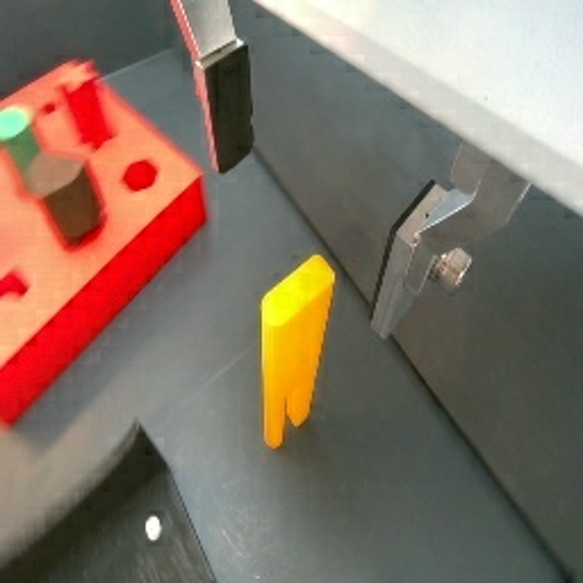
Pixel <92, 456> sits 0.28 m from the camera.
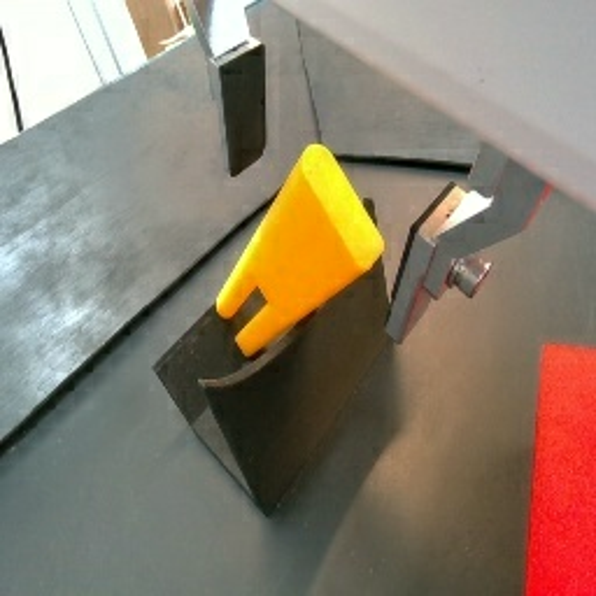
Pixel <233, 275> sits 0.22 m from the camera.
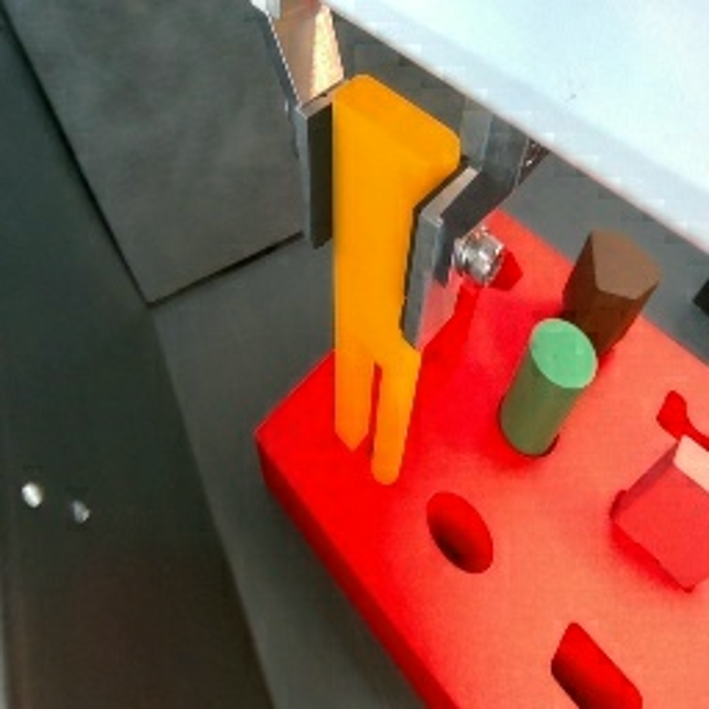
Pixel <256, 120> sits 0.36 m from the camera.
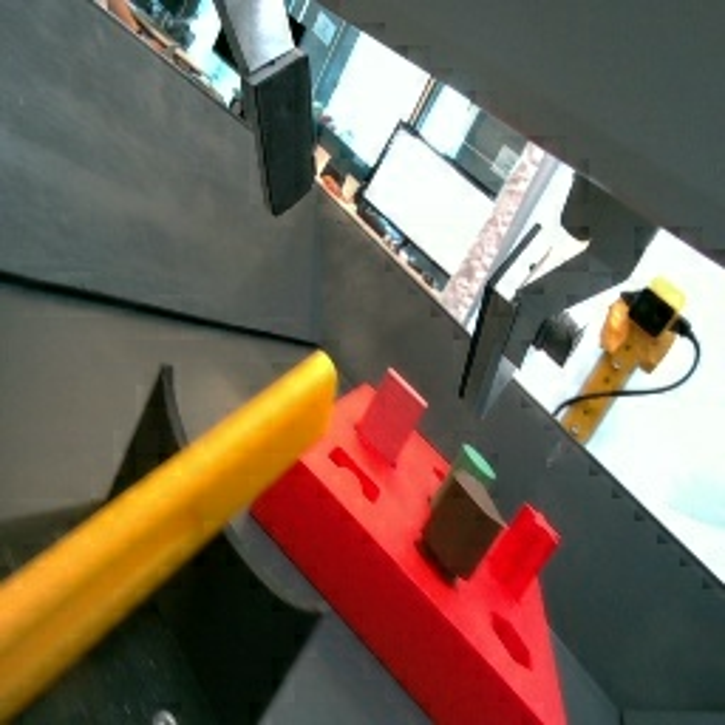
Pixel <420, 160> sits 2.64 m from the camera.
